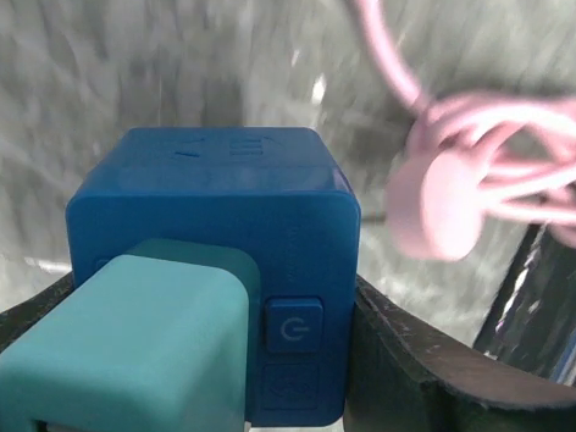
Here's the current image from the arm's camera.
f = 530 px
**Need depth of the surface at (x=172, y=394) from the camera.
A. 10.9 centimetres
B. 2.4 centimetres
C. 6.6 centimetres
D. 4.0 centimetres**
C.

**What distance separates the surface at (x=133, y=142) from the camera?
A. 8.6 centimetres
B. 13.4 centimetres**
B.

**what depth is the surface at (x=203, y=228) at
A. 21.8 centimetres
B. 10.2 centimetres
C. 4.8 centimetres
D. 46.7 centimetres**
B.

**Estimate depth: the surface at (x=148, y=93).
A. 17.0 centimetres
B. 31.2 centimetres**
A.

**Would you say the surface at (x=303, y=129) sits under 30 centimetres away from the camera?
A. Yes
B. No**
A.

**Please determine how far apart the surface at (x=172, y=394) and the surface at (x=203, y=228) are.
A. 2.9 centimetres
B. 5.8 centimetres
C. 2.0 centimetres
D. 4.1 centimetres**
D.

